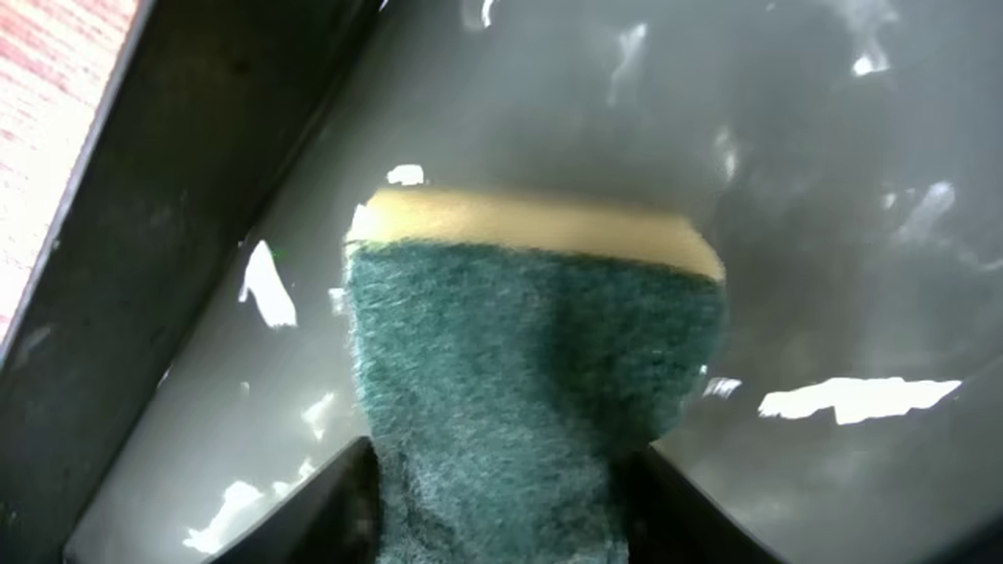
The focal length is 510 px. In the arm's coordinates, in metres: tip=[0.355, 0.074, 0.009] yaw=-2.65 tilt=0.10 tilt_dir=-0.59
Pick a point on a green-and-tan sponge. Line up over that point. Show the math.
Green-and-tan sponge: at (538, 306)
Going straight down, the gripper lands at: (496, 462)
Gap right in the picture ≈ 0.006 m
Gap up in the picture ≈ 0.038 m
Picture right, in the arm's axes = (cos(yaw), sin(yaw)) = (cos(-2.65), sin(-2.65)) = (-0.882, -0.472)
Picture up, in the arm's axes = (-sin(yaw), cos(yaw)) = (0.472, -0.882)
Move = gap right * picture right + gap up * picture up = 0.006 * (-0.882, -0.472) + 0.038 * (0.472, -0.882) = (0.013, -0.036) m
Target = tip + move = (0.355, 0.074) + (0.013, -0.036) = (0.368, 0.038) m
Length of the move = sqrt(0.013^2 + (-0.036)^2) = 0.038 m
Already lined up (within 0.02 m)? 0.038 >= 0.02, so no
